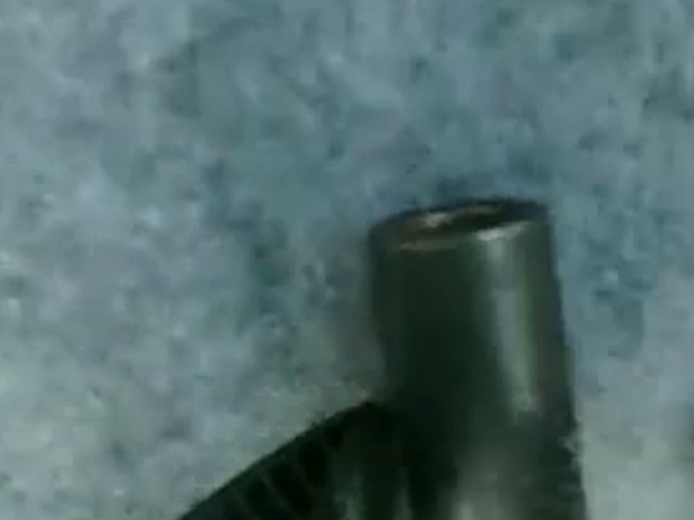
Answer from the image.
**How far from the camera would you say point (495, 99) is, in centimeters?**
11.5 cm

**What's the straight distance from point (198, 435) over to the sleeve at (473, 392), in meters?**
0.036 m

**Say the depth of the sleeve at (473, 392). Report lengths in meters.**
0.105 m

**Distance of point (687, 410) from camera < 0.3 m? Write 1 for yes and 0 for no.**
1

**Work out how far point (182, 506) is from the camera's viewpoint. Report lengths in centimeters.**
12.9 cm

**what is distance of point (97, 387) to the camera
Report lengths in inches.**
5.0 in

